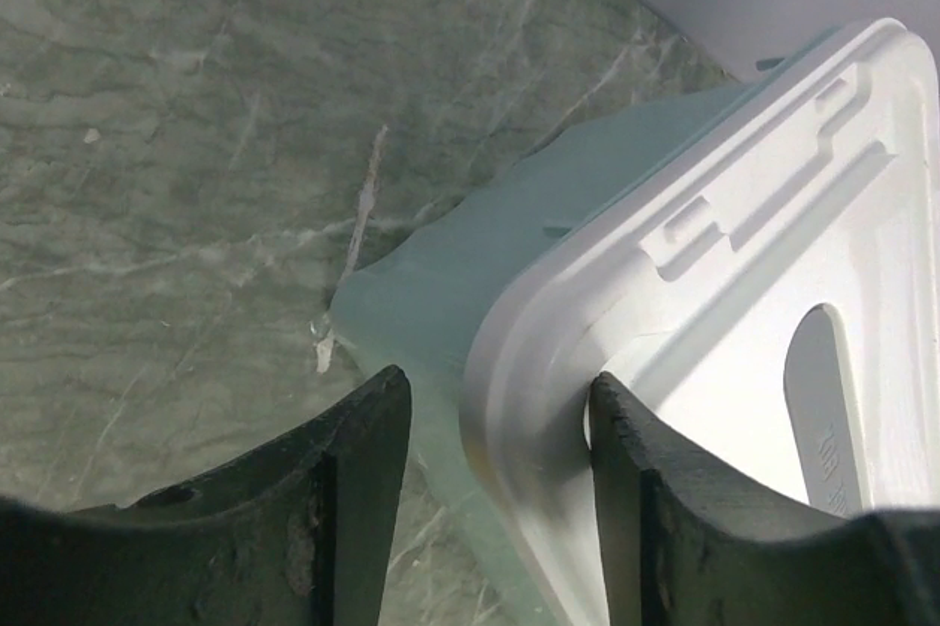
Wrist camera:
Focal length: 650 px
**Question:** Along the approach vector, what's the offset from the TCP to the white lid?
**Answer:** about 5.0 cm

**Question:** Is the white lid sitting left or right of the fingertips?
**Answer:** right

